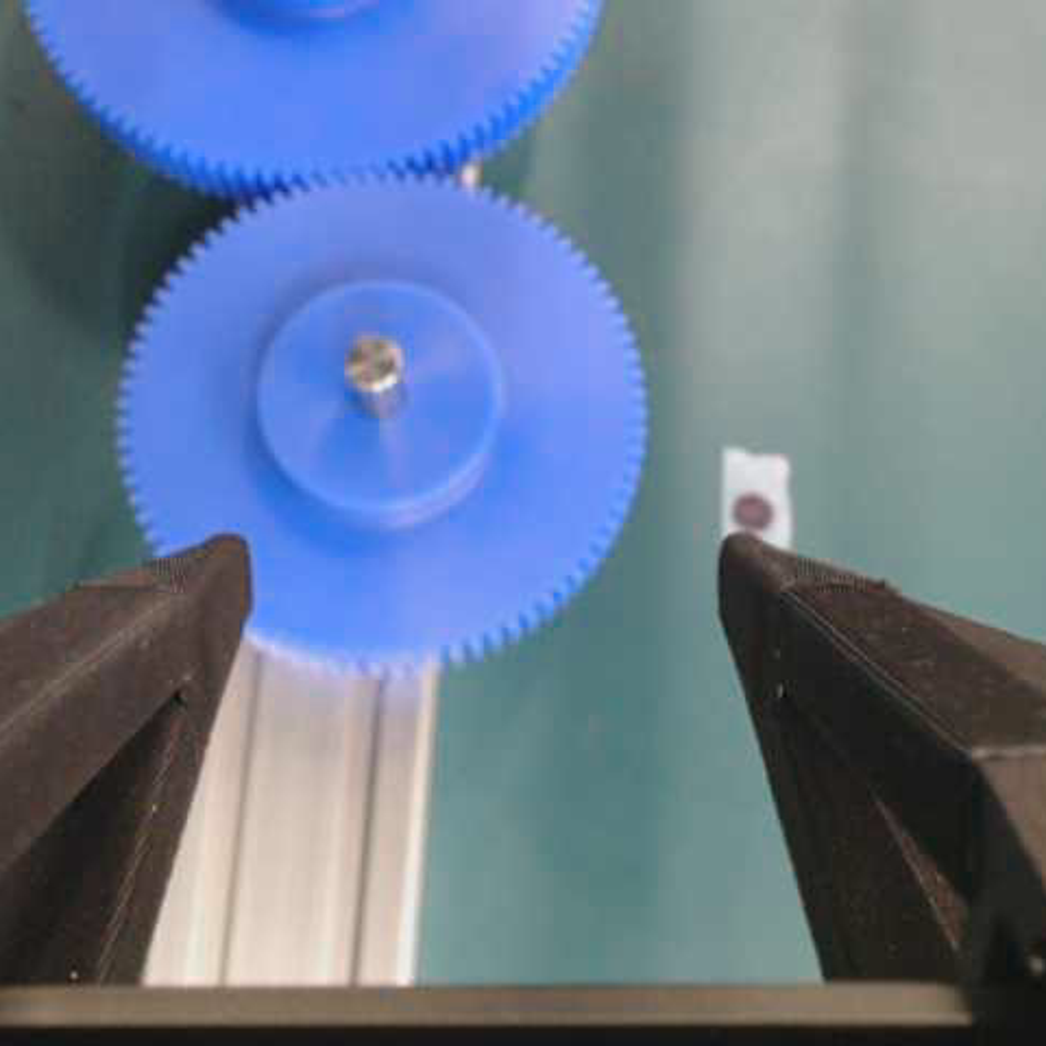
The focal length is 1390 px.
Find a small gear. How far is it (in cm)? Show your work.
Position in the image: (236, 96)
Endpoints: (77, 98), (552, 98)
Size in the image = 552 - 77 = 475 px
True size ≈ 11.9 cm
Depth = focal length · true size / size in the image = 1390 · 11.9 / 475 = 34.8 cm
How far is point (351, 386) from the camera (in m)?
0.296
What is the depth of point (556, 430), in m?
0.317
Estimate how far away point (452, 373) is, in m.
0.311
